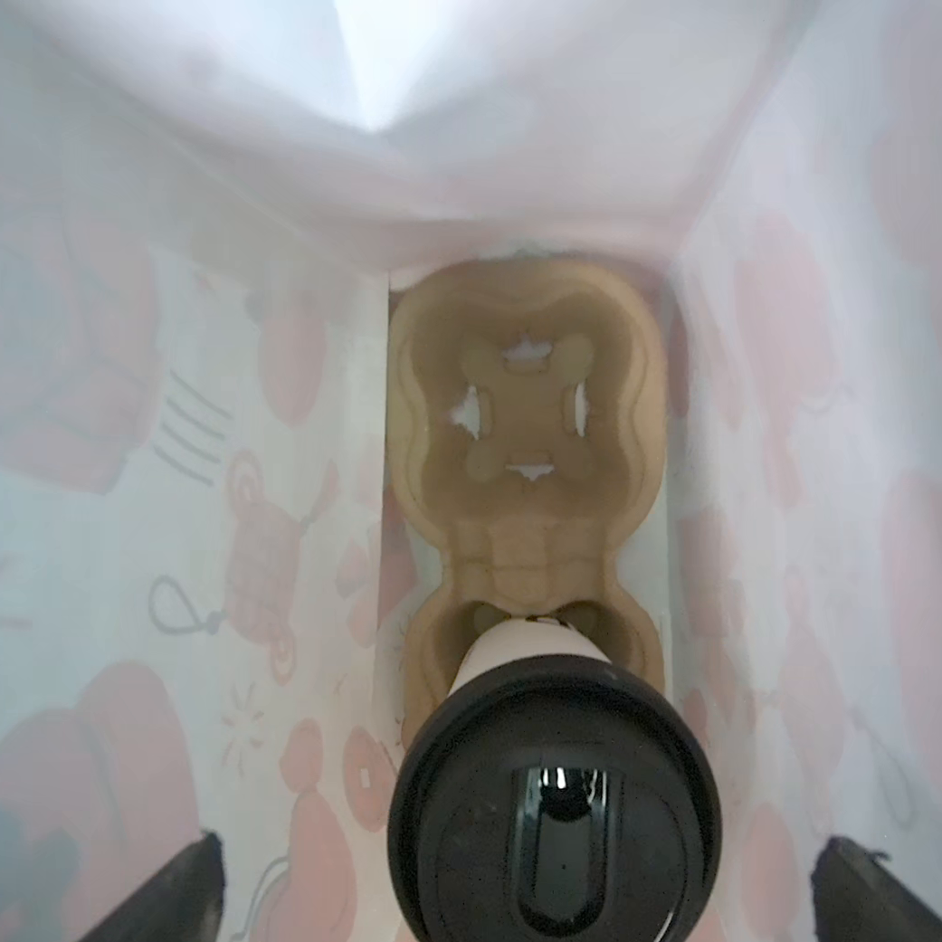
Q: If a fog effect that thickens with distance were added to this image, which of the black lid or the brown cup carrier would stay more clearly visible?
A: the black lid
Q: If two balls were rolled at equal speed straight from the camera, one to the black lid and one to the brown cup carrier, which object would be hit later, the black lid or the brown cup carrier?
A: the brown cup carrier
